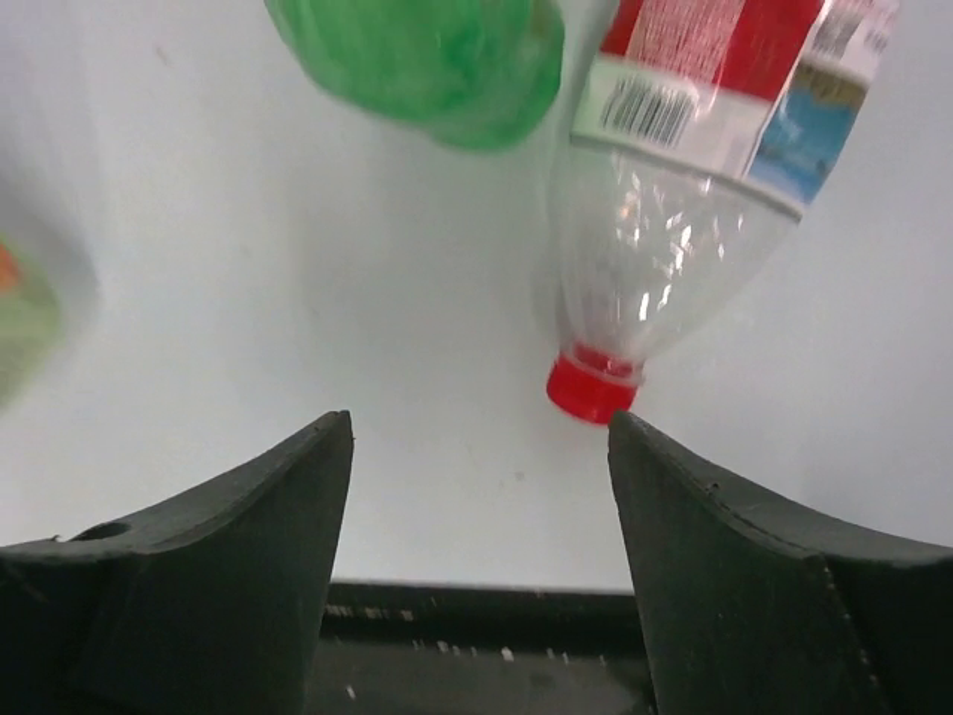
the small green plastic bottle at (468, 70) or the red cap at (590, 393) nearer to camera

Of the small green plastic bottle at (468, 70) and the red cap at (590, 393), the one in front from the camera's view is the small green plastic bottle.

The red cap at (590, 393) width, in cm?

The estimated width of the red cap at (590, 393) is 3.0 centimetres.

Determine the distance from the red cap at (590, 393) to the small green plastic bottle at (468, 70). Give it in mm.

The straight-line distance between the red cap at (590, 393) and the small green plastic bottle at (468, 70) is 117 millimetres.

